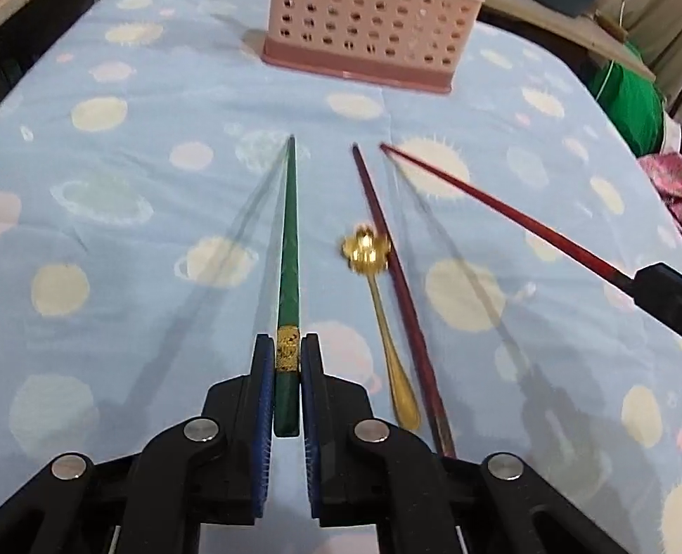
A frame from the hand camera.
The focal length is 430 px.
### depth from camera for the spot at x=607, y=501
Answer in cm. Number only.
19.8

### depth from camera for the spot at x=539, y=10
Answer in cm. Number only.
64.4

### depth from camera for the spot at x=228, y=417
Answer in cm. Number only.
8.3

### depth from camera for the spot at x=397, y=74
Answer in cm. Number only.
36.6

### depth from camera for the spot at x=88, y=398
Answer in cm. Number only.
17.2

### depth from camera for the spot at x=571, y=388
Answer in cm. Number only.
23.7

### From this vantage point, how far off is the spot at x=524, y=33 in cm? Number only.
70.7

